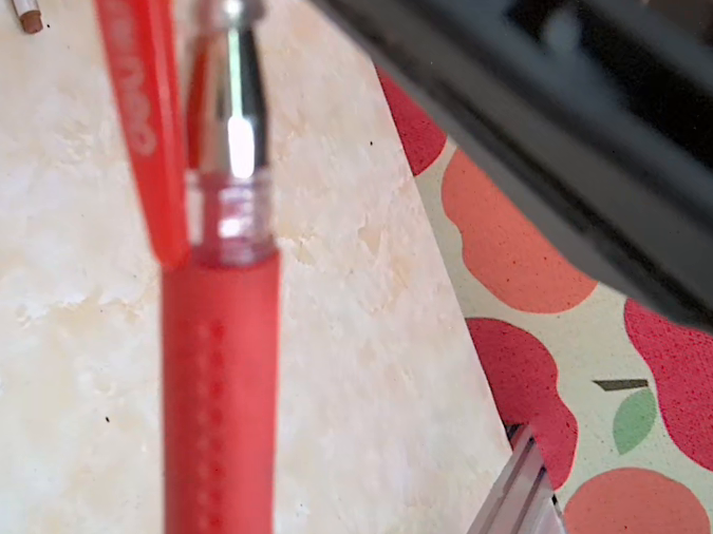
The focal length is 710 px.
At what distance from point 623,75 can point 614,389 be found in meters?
0.742

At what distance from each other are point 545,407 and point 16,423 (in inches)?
24.06

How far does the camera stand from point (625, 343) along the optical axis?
0.741m

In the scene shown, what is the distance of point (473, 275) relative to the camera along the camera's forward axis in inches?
30.78

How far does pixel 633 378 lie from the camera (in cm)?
74.6

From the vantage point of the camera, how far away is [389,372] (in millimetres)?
558

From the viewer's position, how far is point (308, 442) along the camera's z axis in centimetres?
44.2

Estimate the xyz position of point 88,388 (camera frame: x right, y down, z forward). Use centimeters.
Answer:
(-12.0, 5.0, 30.0)

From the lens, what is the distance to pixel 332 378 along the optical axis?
484mm

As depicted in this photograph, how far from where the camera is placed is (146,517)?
12.32 inches

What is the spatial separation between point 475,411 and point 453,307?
9.0cm

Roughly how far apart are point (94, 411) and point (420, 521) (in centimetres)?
30.2

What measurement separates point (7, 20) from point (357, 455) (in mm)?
331

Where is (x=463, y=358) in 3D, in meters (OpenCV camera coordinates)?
(0.090, 0.077, 0.694)

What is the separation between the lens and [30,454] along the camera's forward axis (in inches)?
10.51

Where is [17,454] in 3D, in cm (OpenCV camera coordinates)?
(-13.3, 6.9, 26.2)

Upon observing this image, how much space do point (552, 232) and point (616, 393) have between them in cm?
71.3

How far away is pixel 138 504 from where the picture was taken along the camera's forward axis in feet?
1.016
